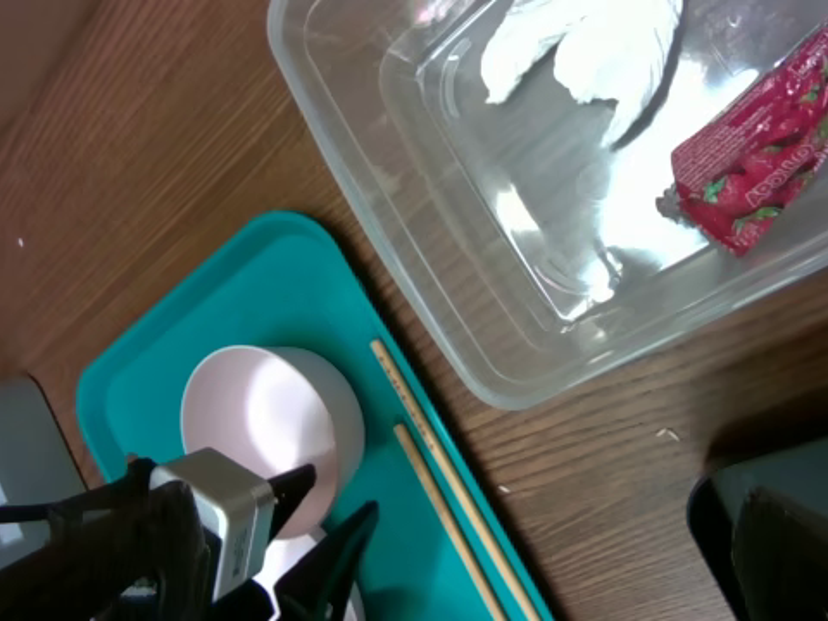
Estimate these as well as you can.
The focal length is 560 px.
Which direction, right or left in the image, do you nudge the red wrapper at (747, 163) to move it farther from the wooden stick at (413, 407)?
right

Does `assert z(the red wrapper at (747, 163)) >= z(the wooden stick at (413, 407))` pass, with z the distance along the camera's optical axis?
no

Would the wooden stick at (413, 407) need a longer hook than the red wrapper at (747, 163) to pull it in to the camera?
yes

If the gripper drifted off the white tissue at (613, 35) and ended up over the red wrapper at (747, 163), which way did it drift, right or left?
right

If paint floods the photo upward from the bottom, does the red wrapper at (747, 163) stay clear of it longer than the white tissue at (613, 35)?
no

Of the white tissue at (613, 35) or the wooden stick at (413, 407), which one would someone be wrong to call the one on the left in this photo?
the white tissue

